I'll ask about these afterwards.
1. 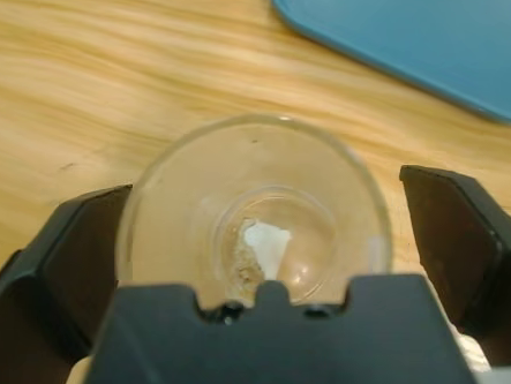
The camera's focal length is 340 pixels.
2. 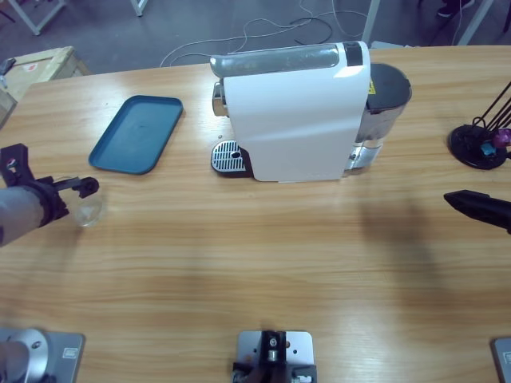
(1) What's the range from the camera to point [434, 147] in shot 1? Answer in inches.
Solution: Roughly 6.5 in
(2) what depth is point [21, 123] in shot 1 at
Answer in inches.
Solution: Roughly 8.1 in
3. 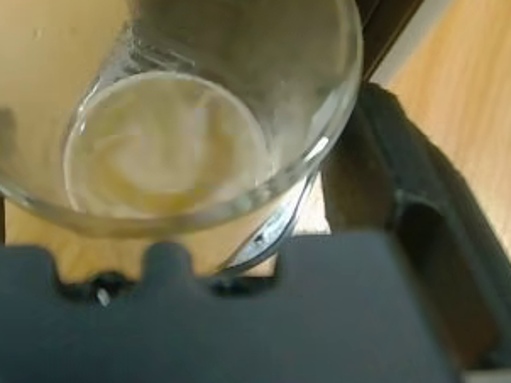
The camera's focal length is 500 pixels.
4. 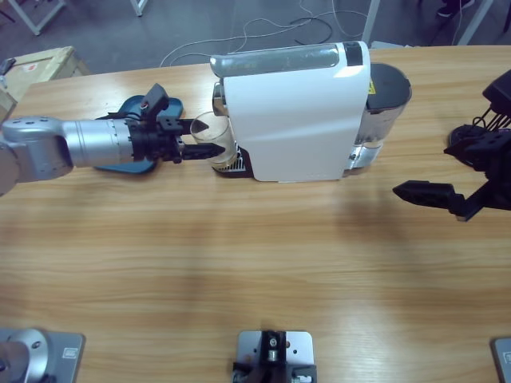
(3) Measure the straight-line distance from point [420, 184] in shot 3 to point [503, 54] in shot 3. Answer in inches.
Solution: Roughly 6.6 in
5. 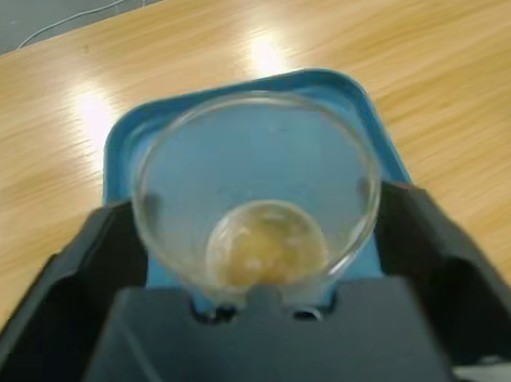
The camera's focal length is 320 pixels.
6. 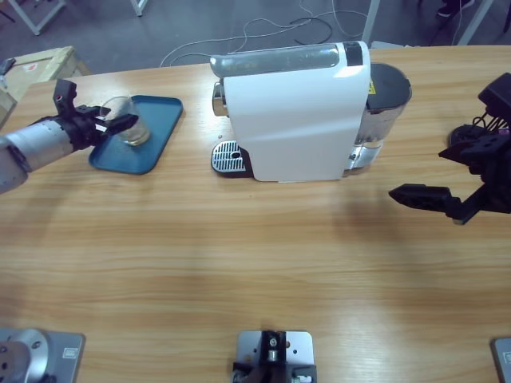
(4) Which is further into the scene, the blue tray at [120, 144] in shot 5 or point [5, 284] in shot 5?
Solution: The blue tray at [120, 144] in shot 5
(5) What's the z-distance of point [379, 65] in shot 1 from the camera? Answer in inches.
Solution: Roughly 6.7 in
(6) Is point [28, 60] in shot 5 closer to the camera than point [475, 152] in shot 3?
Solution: Nope
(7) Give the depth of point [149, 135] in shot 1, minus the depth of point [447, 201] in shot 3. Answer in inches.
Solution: 4.1 in
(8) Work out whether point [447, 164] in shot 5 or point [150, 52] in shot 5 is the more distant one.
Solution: Point [150, 52] in shot 5
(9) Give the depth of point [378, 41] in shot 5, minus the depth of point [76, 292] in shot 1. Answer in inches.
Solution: 6.8 in
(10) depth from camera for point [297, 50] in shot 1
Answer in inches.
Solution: Roughly 7.3 in
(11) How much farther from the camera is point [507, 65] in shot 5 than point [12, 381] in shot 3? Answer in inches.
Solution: 7.3 in
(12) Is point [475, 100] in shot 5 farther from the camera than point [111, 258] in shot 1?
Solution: Yep
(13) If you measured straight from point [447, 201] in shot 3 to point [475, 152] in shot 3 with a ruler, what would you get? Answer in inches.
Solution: Roughly 5.4 in
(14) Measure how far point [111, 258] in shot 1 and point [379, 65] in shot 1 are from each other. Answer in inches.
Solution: Roughly 5.9 in
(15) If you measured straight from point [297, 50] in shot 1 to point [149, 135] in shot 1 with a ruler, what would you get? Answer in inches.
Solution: Roughly 3.6 in
